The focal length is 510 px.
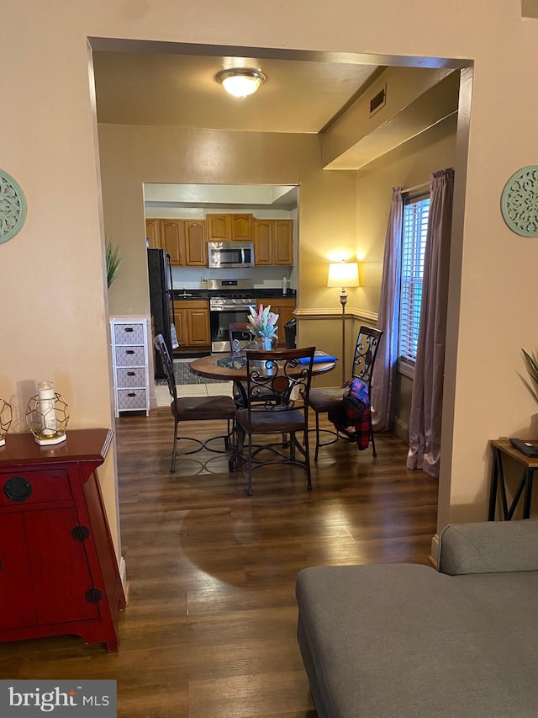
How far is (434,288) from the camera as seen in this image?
3.49 m

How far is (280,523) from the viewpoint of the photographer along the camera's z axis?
117 inches

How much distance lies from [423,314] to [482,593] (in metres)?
2.30

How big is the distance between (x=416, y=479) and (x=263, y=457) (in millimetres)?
1158

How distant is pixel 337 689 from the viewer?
130 centimetres

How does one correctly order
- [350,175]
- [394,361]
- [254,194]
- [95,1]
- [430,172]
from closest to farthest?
[95,1]
[430,172]
[394,361]
[350,175]
[254,194]

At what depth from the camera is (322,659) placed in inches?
55.9

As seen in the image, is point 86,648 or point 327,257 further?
point 327,257

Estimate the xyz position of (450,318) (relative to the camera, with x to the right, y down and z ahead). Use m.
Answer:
(0.86, -0.19, 2.41)

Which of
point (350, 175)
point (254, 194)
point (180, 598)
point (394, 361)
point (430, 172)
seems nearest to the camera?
point (180, 598)

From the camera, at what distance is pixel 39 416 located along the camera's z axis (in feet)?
6.62

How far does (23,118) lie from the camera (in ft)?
6.28

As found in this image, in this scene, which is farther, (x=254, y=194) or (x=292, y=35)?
(x=254, y=194)

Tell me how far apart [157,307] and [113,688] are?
483cm

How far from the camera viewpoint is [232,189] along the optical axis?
26.9 feet

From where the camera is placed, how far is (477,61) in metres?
2.14

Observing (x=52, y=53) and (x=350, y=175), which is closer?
(x=52, y=53)

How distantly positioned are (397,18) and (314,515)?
2.52m

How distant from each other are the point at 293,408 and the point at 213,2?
237 cm

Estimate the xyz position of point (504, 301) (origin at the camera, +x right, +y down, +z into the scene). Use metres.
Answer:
(1.08, -0.26, 2.35)

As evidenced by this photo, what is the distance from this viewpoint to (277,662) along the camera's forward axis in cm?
193

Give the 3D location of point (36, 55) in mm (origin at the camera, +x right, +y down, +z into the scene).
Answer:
(-858, -1117, 1889)

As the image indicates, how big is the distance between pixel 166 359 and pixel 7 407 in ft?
5.15
